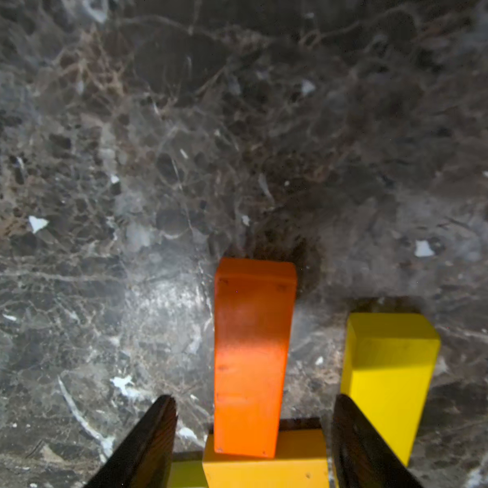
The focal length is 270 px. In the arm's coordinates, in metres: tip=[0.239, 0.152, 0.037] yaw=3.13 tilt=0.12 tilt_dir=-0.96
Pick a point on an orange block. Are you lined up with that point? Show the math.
Orange block: pixel (251, 355)
Spot straight below the gripper: (255, 370)
Offset right in the picture ≈ -0.002 m
Offset up in the picture ≈ 0.007 m
Picture right, in the arm's axes = (cos(yaw), sin(yaw)) = (cos(3.13), sin(3.13)) = (-1.000, 0.012)
Picture up, in the arm's axes = (-sin(yaw), cos(yaw)) = (-0.012, -1.000)
Move = offset right · picture right + offset up · picture up = -0.002 · (-1.000, 0.012) + 0.007 · (-0.012, -1.000) = (0.002, -0.007) m
Target = tip + move = (0.239, 0.152) + (0.002, -0.007) = (0.241, 0.145) m
Length of the move = √(0.002² + (-0.007)²) = 0.007 m
Lined up (within 0.02 m)? 0.007 < 0.02, so yes
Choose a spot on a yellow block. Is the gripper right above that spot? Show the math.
Yellow block: pixel (388, 372)
Spot straight below the gripper: (255, 370)
Offset right in the picture ≈ 0.051 m
Offset up in the picture ≈ 0.003 m
Picture right, in the arm's axes = (cos(yaw), sin(yaw)) = (cos(3.13), sin(3.13)) = (-1.000, 0.012)
Picture up, in the arm's axes = (-sin(yaw), cos(yaw)) = (-0.012, -1.000)
Move = offset right · picture right + offset up · picture up = 0.051 · (-1.000, 0.012) + 0.003 · (-0.012, -1.000) = (-0.051, -0.002) m
Target = tip + move = (0.239, 0.152) + (-0.051, -0.002) = (0.188, 0.150) m
Length of the move = √((-0.051)² + (-0.002)²) = 0.051 m
Lined up (within 0.02 m)? 0.051 ≥ 0.02, so no
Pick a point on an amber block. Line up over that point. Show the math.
Amber block: pixel (265, 469)
Spot straight below the gripper: (255, 370)
Offset right in the picture ≈ 0.005 m
Offset up in the picture ≈ -0.057 m
Picture right, in the arm's axes = (cos(yaw), sin(yaw)) = (cos(3.13), sin(3.13)) = (-1.000, 0.012)
Picture up, in the arm's axes = (-sin(yaw), cos(yaw)) = (-0.012, -1.000)
Move = offset right · picture right + offset up · picture up = 0.005 · (-1.000, 0.012) + (-0.057) · (-0.012, -1.000) = (-0.004, 0.057) m
Target = tip + move = (0.239, 0.152) + (-0.004, 0.057) = (0.235, 0.209) m
Length of the move = √((-0.004)² + 0.057²) = 0.057 m
Lined up already (within 0.02 m)? 0.057 ≥ 0.02, so no
